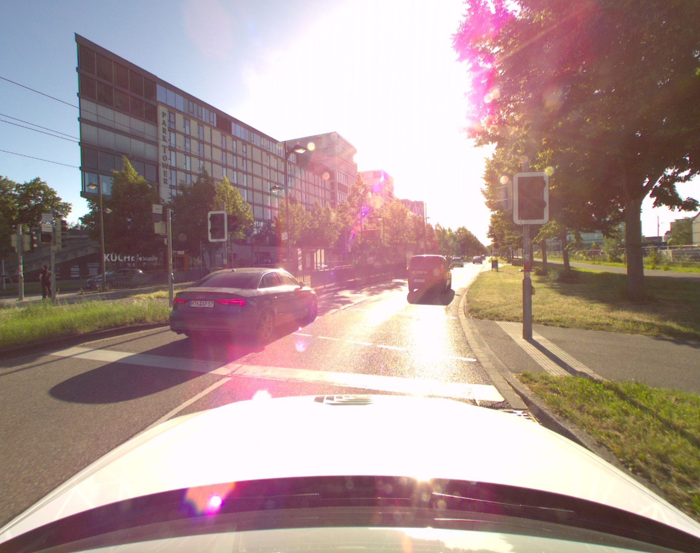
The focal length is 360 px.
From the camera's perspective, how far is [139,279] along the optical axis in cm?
2185

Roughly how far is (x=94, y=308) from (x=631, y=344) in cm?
1152

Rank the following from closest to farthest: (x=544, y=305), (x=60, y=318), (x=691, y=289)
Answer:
1. (x=60, y=318)
2. (x=544, y=305)
3. (x=691, y=289)

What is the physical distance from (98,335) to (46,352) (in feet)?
3.83

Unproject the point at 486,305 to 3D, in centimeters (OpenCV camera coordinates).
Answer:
(408, 85, 1087)

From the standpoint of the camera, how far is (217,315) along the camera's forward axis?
560 cm

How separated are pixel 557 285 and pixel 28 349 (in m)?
19.5

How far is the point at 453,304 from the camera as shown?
495 inches

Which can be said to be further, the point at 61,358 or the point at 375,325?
the point at 375,325

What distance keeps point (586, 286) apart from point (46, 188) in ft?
274

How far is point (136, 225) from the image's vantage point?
1265 inches

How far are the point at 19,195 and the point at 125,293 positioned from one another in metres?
63.2

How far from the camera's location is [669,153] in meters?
9.67

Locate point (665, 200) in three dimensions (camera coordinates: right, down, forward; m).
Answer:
(10.16, -2.44, 11.73)

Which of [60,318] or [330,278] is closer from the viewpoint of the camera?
[60,318]

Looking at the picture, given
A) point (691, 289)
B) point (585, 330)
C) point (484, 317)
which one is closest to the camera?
point (585, 330)

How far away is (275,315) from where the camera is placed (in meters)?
7.10

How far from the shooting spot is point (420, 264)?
52.9ft

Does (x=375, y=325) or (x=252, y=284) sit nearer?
(x=252, y=284)

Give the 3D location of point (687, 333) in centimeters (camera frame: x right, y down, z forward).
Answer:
(644, 106, 709)

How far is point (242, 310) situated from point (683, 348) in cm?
733

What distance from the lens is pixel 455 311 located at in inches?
428

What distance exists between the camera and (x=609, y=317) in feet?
28.9
